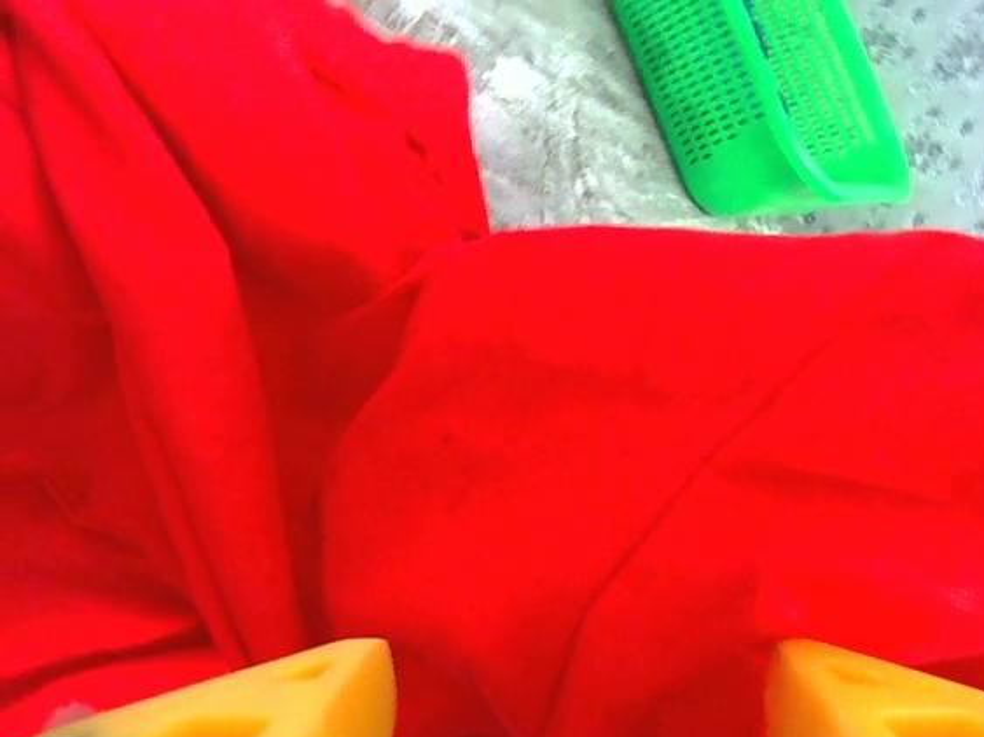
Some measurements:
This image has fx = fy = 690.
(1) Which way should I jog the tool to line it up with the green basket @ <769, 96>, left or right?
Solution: right
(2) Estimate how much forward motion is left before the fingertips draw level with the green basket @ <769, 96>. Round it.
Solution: 16 inches
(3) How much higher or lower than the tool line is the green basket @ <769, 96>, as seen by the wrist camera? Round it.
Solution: up 3 inches
